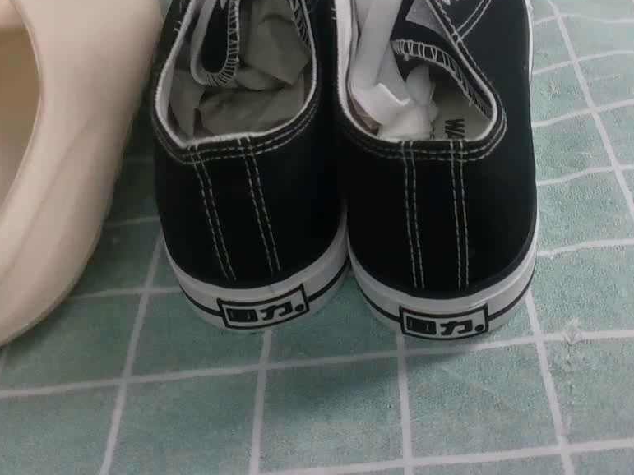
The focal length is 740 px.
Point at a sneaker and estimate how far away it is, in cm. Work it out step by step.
Location: (465, 29)
Endpoints: (337, 124), (529, 114)
Apparent size = √((529 - 337)² + (124 - 114)²) = 192 px
Actual size ≈ 5.5 cm
Depth = focal length × actual size / apparent size = 740 × 5.5 / 192 = 21.2 cm
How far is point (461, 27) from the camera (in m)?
0.213
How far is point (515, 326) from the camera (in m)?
0.267
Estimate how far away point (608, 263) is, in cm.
28.3
